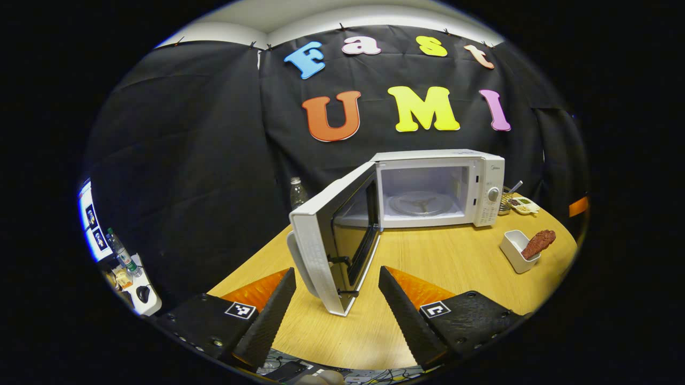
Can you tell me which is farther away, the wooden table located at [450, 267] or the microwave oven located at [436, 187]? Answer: The microwave oven
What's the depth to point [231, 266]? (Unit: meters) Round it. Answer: Roughly 0.66 meters
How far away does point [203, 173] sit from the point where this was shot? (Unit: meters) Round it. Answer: Roughly 0.55 meters
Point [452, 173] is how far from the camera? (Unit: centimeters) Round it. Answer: Roughly 51 centimeters
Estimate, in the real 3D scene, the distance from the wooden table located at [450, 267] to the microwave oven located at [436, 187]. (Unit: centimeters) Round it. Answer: Roughly 41 centimeters
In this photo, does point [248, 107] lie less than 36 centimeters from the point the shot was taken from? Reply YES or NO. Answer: NO
